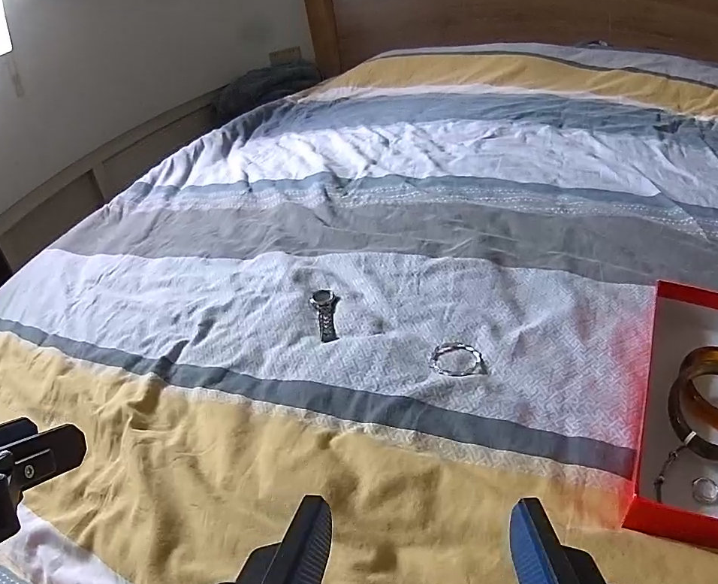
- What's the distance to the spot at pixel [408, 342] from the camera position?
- 37.1 cm
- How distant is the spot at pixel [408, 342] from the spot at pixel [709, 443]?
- 23.9 cm
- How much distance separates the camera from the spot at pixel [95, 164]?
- 148.4 cm
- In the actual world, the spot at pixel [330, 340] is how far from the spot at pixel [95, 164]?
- 155.1 cm
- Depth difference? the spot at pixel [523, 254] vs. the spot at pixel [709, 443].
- 22.5 cm
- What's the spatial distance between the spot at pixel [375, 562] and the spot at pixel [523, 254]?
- 32.9 cm
